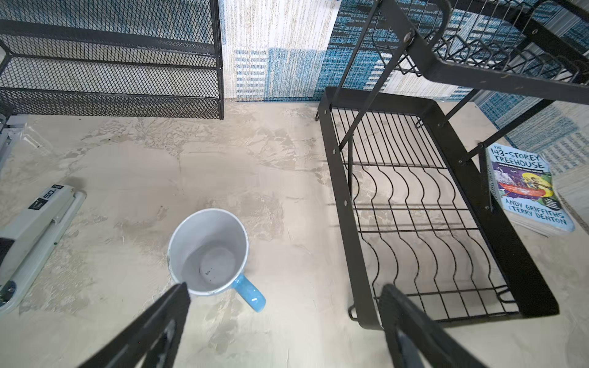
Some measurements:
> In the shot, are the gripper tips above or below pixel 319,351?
Above
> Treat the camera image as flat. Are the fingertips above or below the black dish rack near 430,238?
Below
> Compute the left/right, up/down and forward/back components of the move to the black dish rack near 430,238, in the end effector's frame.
262 millimetres right, 168 millimetres down, 222 millimetres forward
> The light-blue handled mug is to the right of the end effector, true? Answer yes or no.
No
